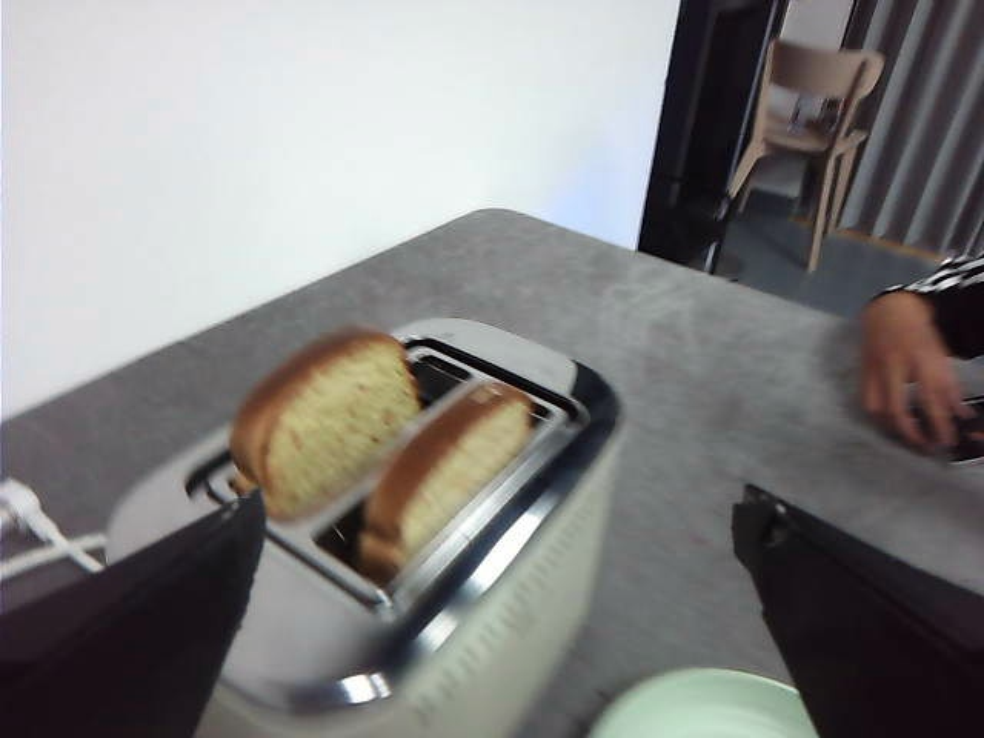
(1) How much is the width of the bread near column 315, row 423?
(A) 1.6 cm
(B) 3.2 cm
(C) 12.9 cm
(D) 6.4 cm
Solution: (D) 6.4 cm
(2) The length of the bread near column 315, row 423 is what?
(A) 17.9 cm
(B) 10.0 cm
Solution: (B) 10.0 cm
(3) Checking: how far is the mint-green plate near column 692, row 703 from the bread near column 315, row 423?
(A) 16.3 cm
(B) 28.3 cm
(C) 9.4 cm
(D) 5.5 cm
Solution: (B) 28.3 cm
